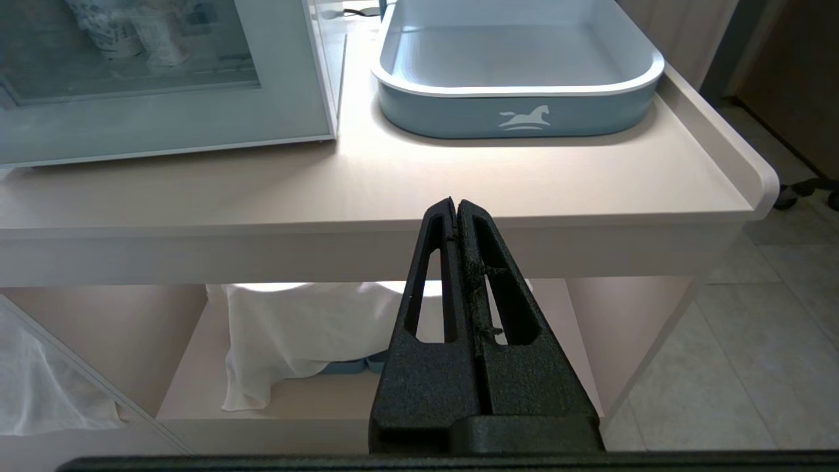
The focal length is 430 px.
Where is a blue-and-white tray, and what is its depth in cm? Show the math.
Pixel: (518, 111)
Edge pixels: (371, 69), (664, 69)
Span in pixels = 664 - 371 = 293 px
True span ≈ 32.4 cm
Depth = focal length × true span / span in pixels = 430 × 32.4 / 293 = 47.5 cm
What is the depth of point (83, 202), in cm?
43.5
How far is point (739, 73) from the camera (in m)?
2.01
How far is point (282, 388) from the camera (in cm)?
79.4
